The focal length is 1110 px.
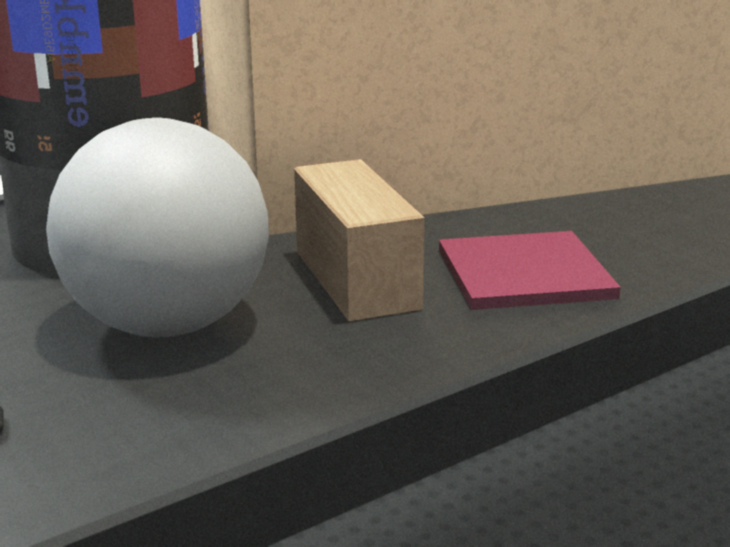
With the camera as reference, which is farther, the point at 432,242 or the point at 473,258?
the point at 432,242

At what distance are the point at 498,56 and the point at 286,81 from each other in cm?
8.4

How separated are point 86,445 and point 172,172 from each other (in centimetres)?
7.9

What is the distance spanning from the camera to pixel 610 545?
4.352ft

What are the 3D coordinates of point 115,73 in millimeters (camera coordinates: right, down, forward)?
(-81, -65, 361)

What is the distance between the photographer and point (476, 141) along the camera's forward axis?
1.436 ft

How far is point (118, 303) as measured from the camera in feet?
1.042

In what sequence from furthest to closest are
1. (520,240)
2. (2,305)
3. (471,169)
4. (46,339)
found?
1. (471,169)
2. (520,240)
3. (2,305)
4. (46,339)

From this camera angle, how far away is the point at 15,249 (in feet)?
1.315

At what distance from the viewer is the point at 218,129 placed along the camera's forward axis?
47.4cm

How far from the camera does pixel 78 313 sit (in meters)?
0.363

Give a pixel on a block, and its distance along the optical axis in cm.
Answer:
(359, 239), 34.5 cm

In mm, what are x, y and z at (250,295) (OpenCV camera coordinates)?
(-39, 8, 375)

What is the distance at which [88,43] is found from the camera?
35.5 cm

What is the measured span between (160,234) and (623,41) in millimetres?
223

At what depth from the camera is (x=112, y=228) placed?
0.309 metres

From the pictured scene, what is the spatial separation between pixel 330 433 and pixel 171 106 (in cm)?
14.0

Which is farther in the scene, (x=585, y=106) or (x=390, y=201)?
(x=585, y=106)
